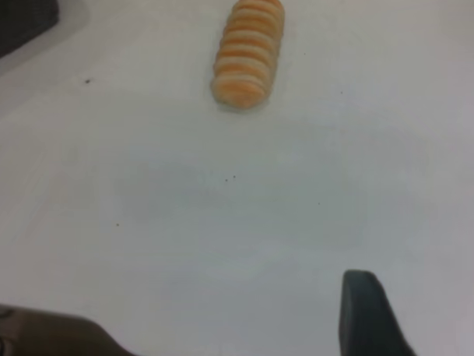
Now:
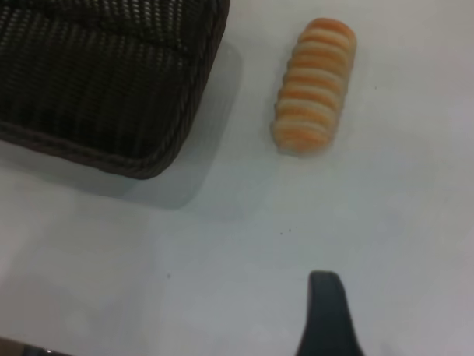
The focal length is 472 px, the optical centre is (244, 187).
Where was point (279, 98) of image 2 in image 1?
[217, 59]
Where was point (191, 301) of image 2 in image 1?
[141, 244]
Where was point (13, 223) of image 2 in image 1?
out of view
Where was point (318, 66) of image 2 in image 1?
[252, 29]
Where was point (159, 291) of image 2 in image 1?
[108, 238]
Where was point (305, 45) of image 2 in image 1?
[239, 12]
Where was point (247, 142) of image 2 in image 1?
[190, 102]
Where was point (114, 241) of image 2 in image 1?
[60, 195]
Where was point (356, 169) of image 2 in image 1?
[291, 121]
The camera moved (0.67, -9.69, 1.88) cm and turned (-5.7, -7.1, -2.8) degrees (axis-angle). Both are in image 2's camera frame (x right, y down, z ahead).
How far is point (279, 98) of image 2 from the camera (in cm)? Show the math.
Match in image 1: (217, 59)
Lens distortion: small
Corrected for the turn = (217, 59) rotated by (5.7, 7.1, 2.8) degrees = (283, 7)
Disparity in y = 7 - 98 = -91 px
Pixels from centre = 7 - 187 = -180 px
Depth = (focal length * move down - pixels from centre * move ahead) / disparity = (472 * (-9.69) - (-180) * 1.88) / (-91) = (-4573.68 - (-338.4)) / (-91) = -4235.28 / (-91) = 46.5 cm
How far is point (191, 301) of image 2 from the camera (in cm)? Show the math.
Match in image 1: (141, 244)
Lens distortion: small
Corrected for the turn = (141, 244) rotated by (5.7, 7.1, 2.8) degrees = (200, 193)
Disparity in y = 193 - 301 = -108 px
Pixels from centre = 193 - 187 = 6 px
Depth = (focal length * move down - pixels from centre * move ahead) / disparity = (472 * (-9.69) - 6 * 1.88) / (-108) = (-4573.68 - 11.28) / (-108) = -4584.96 / (-108) = 42.5 cm
